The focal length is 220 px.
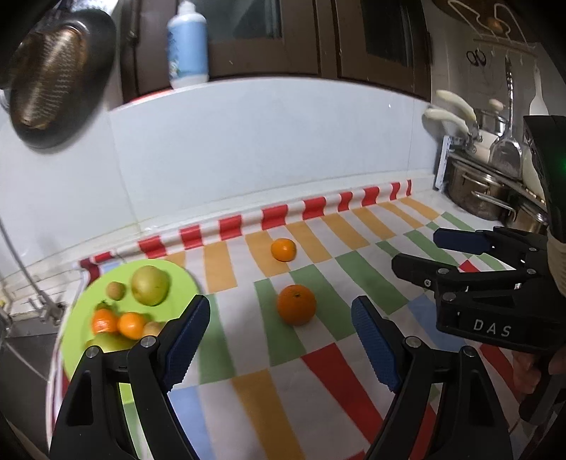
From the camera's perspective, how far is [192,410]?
137mm

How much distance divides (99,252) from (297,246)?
1.101ft

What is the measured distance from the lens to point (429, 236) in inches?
12.84

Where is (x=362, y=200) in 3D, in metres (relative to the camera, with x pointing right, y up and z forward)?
(0.167, 0.082, 0.415)

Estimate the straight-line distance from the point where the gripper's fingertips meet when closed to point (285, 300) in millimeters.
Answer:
81

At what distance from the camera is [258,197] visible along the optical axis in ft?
1.178

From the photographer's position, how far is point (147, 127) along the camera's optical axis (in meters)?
0.232

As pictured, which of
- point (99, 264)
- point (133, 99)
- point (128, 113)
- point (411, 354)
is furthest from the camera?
point (99, 264)

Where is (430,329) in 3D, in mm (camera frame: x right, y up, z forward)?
(168, -100, 186)

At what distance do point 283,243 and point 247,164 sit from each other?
0.138m

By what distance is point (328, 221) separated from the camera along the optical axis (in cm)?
37.9

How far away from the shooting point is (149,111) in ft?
0.725

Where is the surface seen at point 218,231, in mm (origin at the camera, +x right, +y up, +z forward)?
(-99, 15, 340)

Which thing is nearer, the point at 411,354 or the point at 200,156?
the point at 411,354

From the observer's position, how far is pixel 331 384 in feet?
0.521

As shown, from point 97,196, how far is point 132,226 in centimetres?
8.3

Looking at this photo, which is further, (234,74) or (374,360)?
(234,74)

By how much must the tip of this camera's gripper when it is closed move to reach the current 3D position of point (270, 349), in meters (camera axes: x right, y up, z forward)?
(-0.010, -0.071, 0.063)

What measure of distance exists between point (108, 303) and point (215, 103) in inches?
12.16

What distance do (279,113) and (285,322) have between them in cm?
29.2

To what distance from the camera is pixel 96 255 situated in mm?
269

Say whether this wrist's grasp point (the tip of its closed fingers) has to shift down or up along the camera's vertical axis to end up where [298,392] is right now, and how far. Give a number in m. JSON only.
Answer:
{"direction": "down", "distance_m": 0.097}

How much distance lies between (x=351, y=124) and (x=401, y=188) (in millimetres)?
206

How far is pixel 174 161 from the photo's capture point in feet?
0.908

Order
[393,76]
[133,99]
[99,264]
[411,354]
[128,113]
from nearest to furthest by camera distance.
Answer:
[411,354]
[128,113]
[133,99]
[99,264]
[393,76]

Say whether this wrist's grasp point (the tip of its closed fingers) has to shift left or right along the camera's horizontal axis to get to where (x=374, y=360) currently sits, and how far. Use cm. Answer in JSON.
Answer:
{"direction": "right", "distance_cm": 4.1}

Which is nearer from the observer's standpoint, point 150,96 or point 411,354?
point 411,354
